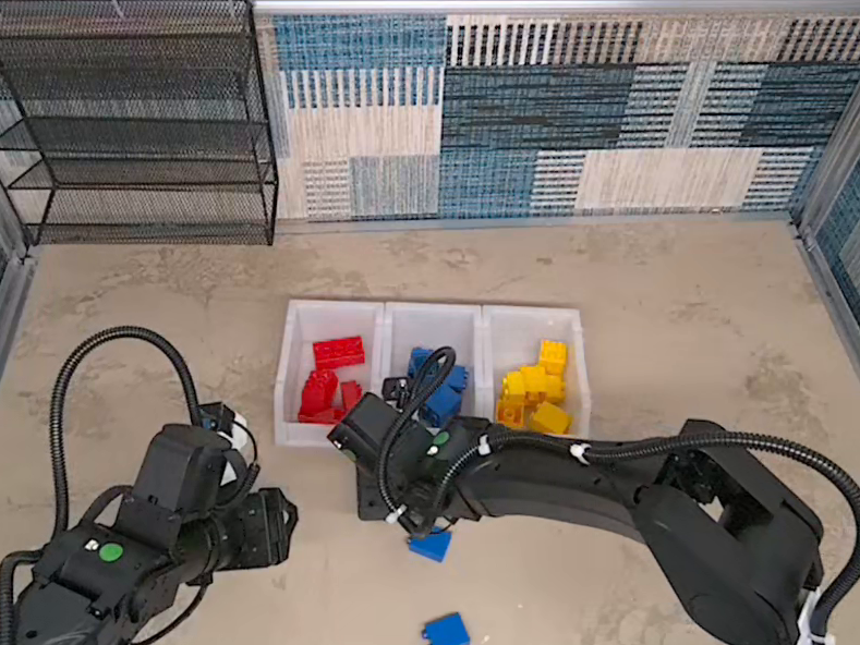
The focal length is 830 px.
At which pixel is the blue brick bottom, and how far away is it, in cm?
(444, 635), 85.2 cm
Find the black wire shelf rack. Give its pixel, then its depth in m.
(106, 121), 1.118 m
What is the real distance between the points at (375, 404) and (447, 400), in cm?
26.2
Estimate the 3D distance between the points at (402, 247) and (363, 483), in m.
0.440
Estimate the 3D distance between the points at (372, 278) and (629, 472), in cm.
65.8
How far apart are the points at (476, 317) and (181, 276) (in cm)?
43.5
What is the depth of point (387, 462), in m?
0.729
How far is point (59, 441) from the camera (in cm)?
65.9
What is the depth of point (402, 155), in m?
1.181
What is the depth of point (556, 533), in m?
0.931
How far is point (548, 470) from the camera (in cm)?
60.6
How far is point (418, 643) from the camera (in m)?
0.848
